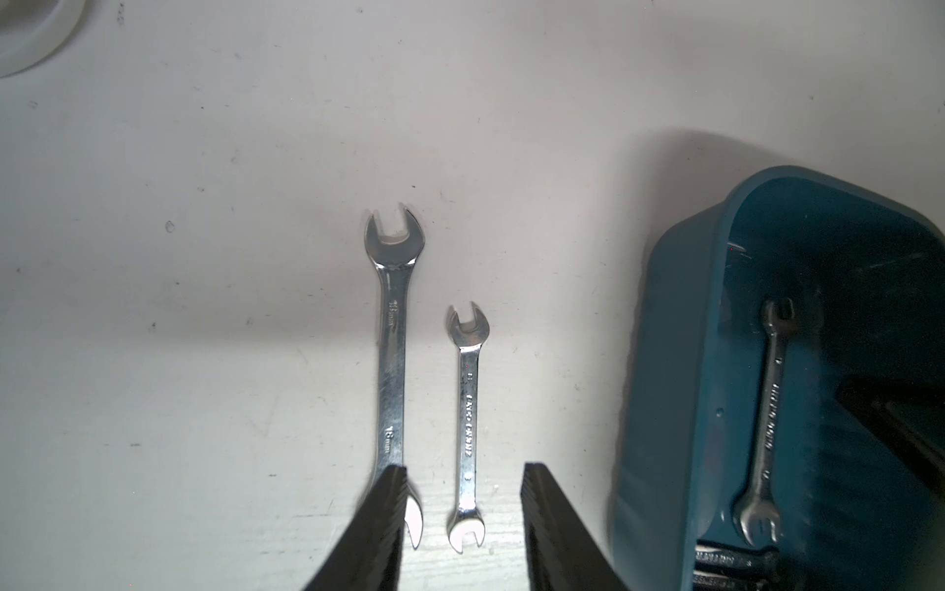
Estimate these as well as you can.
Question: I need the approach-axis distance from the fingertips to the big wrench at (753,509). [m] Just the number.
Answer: 0.066

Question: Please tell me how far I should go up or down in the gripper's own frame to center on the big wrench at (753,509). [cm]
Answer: down 12.4

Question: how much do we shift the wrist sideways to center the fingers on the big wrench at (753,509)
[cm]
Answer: right 18.2

